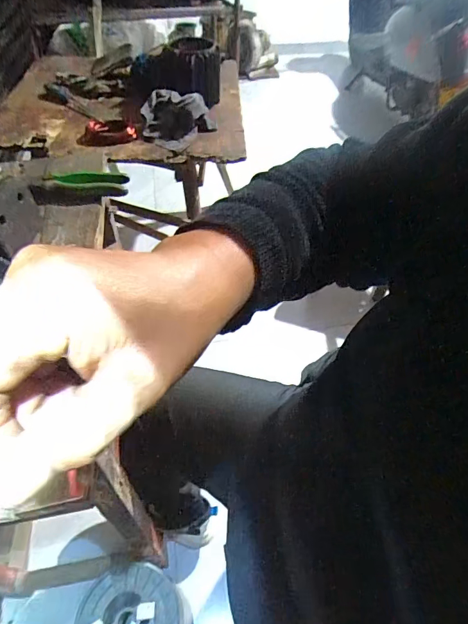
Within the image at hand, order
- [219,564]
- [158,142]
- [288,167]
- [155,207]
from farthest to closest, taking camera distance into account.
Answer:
[155,207], [158,142], [219,564], [288,167]

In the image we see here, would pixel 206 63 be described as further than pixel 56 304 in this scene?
Yes

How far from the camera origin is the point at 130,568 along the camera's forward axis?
0.749 metres

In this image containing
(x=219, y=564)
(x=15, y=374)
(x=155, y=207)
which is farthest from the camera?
(x=155, y=207)

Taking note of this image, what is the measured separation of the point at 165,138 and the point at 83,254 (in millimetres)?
973

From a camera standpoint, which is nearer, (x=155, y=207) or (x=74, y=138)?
(x=74, y=138)

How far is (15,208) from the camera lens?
1.661ft

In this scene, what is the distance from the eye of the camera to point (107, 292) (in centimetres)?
14.9

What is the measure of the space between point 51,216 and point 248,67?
2.394 metres

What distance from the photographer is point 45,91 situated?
1.193m

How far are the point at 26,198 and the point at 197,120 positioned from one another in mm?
669

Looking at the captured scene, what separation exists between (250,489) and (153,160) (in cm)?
85.6

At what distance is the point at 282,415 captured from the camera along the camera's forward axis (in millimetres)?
420

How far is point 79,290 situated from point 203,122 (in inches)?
41.54

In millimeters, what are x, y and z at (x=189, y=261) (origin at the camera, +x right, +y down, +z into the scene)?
(-24, -26, 206)

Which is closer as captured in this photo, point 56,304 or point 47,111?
point 56,304

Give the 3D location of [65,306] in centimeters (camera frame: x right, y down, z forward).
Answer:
(-6.0, -0.2, 14.2)

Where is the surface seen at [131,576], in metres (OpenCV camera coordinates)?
(-0.189, 0.491, 0.742)

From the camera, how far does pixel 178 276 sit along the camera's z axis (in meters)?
0.193

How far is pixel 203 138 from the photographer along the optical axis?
102.3 cm

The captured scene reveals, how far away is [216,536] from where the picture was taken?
0.900m

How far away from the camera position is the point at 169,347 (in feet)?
0.553

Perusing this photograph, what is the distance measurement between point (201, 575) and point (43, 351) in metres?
0.961
